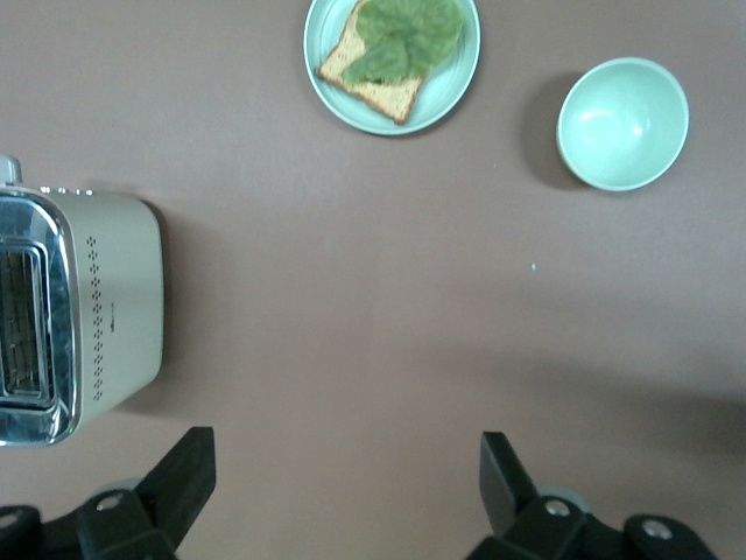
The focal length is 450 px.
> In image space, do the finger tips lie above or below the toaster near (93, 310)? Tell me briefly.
In the image, the finger tips are below the toaster near (93, 310).
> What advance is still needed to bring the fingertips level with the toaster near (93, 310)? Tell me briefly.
Estimated 28.2 centimeters.
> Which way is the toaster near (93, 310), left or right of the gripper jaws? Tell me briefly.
Hmm, left.
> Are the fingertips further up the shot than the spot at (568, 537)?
Yes.
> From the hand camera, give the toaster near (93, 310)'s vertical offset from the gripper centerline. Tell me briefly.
Nudge it 1.2 centimeters up.
